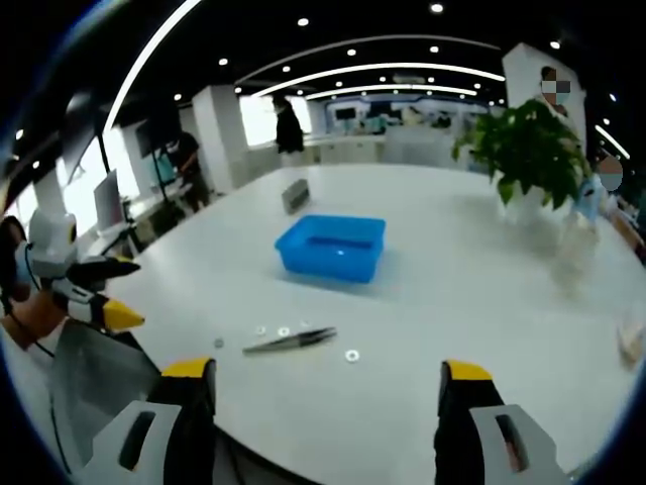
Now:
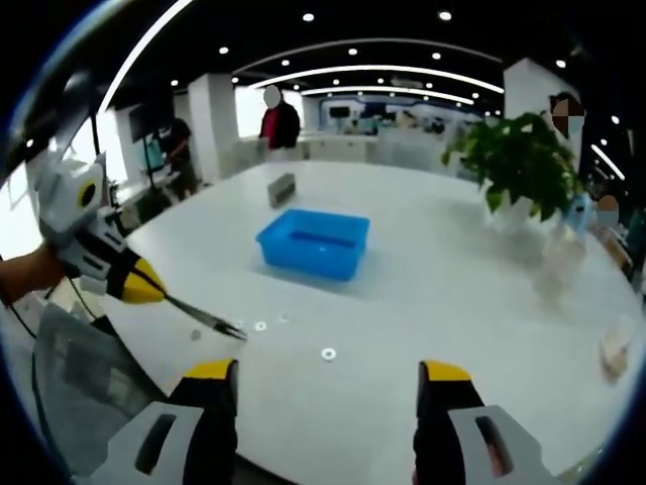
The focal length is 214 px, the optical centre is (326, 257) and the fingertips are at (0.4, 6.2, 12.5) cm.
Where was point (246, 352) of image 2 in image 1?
[269, 358]
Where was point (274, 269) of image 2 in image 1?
[293, 275]
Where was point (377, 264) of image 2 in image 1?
[394, 263]
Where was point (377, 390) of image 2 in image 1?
[399, 389]
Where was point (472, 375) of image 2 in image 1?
[492, 374]
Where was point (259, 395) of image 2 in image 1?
[284, 399]
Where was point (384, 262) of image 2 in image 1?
[401, 261]
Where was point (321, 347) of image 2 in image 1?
[344, 348]
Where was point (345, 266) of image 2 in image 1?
[364, 267]
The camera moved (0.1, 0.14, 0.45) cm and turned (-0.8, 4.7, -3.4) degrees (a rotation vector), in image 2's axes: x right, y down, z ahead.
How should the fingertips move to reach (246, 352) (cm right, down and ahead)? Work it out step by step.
Match in image 1: (269, 358)
Lens distortion: too large to triangulate
Depth by eye ≈ 23.1 cm
Right of the camera ≈ -9.7 cm
Down from the camera ≈ 11.6 cm
Offset = (right, down, depth) - fingertips = (-9.7, 11.6, 23.1) - (0.4, 6.2, 12.5) = (-10.1, 5.4, 10.6) cm
Between the fingers? no
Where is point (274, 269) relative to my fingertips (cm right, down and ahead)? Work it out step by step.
Match in image 1: (293, 275)
Lens distortion: small
Without the rotation = (293, 275) rotated by (0.8, -4.7, 3.4) degrees = (274, 270)
Shift in y = 270 - 269 = 1 px, too small to triangulate
Depth by eye ≈ 36.3 cm
Right of the camera ≈ -9.0 cm
Down from the camera ≈ 2.1 cm
Offset = (right, down, depth) - fingertips = (-9.0, 2.1, 36.3) - (0.4, 6.2, 12.5) = (-9.4, -4.1, 23.8) cm
Between the fingers? no
